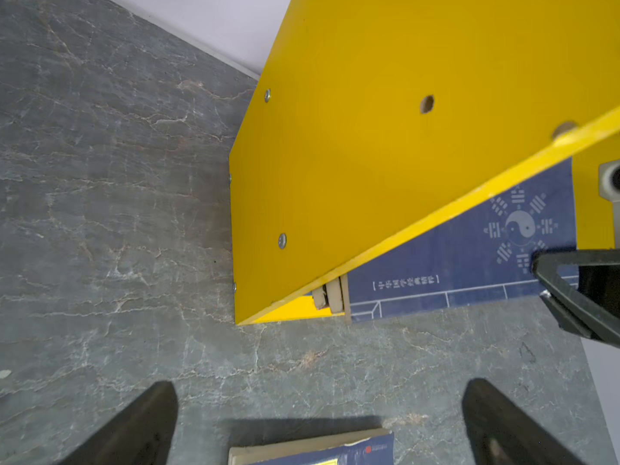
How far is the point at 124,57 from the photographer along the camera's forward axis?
1.186 feet

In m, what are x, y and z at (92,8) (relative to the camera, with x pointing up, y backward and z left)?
(0.259, -0.365, 0.269)

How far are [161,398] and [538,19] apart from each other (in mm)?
147

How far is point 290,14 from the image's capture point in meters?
0.23

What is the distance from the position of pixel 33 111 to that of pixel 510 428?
1.384ft

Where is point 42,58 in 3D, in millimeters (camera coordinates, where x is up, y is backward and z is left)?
(173, -316, 285)

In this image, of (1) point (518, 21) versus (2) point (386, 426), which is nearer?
(1) point (518, 21)

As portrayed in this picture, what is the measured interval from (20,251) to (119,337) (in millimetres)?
105

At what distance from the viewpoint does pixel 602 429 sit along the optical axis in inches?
21.95

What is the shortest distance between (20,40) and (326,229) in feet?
1.30

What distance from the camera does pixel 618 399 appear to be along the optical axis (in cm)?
58.7

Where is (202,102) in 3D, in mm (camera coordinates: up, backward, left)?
(162, -391, 143)

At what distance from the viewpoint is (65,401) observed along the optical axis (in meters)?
0.23

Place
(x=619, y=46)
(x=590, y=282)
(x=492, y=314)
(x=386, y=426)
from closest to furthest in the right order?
1. (x=619, y=46)
2. (x=590, y=282)
3. (x=386, y=426)
4. (x=492, y=314)

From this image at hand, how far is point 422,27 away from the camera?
0.358ft

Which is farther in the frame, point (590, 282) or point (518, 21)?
point (590, 282)

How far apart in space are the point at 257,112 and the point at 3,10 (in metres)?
0.30

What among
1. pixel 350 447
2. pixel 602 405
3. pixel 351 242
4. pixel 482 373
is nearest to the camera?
pixel 351 242

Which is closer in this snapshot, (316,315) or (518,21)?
(518,21)

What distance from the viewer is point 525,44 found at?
78 millimetres

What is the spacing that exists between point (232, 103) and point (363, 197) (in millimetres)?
348

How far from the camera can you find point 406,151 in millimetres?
112

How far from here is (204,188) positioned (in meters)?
0.35
